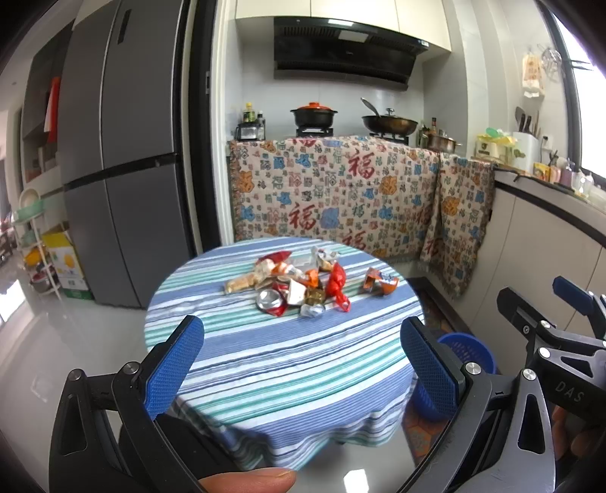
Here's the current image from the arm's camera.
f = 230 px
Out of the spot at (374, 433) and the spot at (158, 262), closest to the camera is the spot at (374, 433).
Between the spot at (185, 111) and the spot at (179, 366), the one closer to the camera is the spot at (179, 366).
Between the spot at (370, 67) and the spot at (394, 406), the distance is 155.7 cm.
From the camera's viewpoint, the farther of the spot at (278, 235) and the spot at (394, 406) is the spot at (278, 235).
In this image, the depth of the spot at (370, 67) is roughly 102.2 cm.
